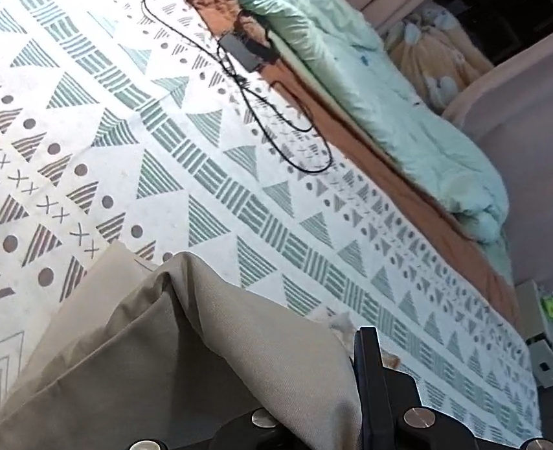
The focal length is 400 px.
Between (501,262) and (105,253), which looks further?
(501,262)

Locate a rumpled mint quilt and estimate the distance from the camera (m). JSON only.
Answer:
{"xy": [401, 103], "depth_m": 1.277}

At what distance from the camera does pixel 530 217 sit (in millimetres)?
1584

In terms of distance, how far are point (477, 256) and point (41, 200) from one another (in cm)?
120.4

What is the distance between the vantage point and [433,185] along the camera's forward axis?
1130 mm

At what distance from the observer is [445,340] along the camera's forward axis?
751mm

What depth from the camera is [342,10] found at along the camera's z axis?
3.895 ft

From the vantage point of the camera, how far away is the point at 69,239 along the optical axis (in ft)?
1.13

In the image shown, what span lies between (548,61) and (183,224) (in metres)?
1.46

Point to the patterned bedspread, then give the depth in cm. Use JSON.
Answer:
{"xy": [32, 96], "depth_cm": 39.3}

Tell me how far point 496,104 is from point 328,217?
1083 millimetres

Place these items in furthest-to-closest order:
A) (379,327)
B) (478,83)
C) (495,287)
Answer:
(478,83)
(495,287)
(379,327)

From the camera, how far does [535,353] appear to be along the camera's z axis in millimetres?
1483

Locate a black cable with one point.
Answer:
[241, 82]

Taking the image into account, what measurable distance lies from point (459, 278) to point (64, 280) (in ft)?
2.98

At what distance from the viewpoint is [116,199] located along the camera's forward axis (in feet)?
1.37

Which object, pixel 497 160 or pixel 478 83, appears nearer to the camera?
pixel 478 83

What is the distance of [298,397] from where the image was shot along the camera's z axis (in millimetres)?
84

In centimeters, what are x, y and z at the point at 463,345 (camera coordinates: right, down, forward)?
(41.4, 27.1, 79.1)

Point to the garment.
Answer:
[123, 343]

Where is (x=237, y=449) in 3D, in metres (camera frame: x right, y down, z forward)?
(-0.009, 0.045, 0.071)
